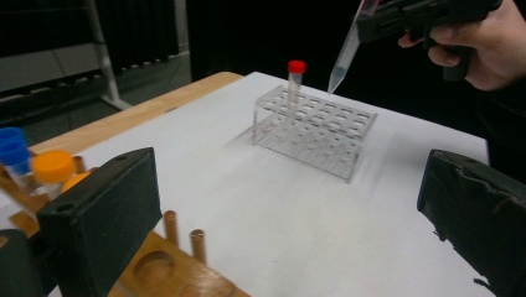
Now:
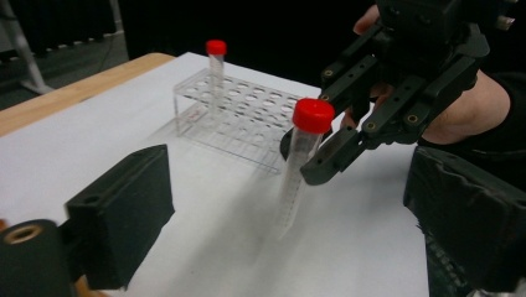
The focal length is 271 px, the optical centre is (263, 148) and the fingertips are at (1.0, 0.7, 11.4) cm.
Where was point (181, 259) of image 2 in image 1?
[264, 249]
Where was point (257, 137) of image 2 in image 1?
[327, 148]
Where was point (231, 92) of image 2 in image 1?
[305, 106]
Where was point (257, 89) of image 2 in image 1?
[328, 105]
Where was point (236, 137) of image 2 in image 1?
[307, 147]
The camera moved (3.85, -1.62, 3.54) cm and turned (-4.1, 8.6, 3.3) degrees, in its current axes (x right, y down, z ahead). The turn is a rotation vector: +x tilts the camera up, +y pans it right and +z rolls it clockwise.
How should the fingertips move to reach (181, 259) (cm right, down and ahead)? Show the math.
Match in image 1: (264, 249)
Lens distortion: small
Without the rotation = (264, 249) rotated by (4.1, -8.6, -3.3) degrees = (229, 229)
Shift in x = 229 − 181 = 48 px
Pixels from centre = 229 − 263 = -34 px
Depth = (focal length × move right − pixels from centre × move ahead) ÷ shift = (271 × 3.85 − (-34) × 3.54) ÷ 48 = (1043.35 − (-120.36)) ÷ 48 = 1163.71 ÷ 48 = 24.2 cm
Right of the camera = (x − centre x) × depth ÷ focal length = (181 − 263) × 24.2 ÷ 271 = -7.3 cm
Down from the camera = (y − centre y) × depth ÷ focal length = (259 − 148) × 24.2 ÷ 271 = 9.9 cm
From the fingertips = (right, down, depth) − fingertips = (-7.3, 9.9, 24.2) − (1.0, 0.7, 11.4) = (-8.3, 9.2, 12.8) cm
Would the fingertips close on that exact spot? no
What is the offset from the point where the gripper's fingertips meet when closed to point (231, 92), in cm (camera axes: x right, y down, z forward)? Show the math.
Match in image 1: (305, 106)
Lens distortion: small
Without the rotation = (305, 106) rotated by (4.1, -8.6, -3.3) degrees = (261, 85)
Shift in x = 261 − 231 = 30 px
Pixels from centre = 261 − 263 = -2 px
Depth = (focal length × move right − pixels from centre × move ahead) ÷ shift = (271 × 3.85 − (-2) × 3.54) ÷ 30 = (1043.35 − (-7.08)) ÷ 30 = 1050.43 ÷ 30 = 35.0 cm
Right of the camera ≈ -4.1 cm
Down from the camera ≈ -7.4 cm
From the fingertips = (right, down, depth) − fingertips = (-4.1, -7.4, 35.0) − (1.0, 0.7, 11.4) = (-5.1, -8.1, 23.6) cm
Would the fingertips close on that exact spot? no
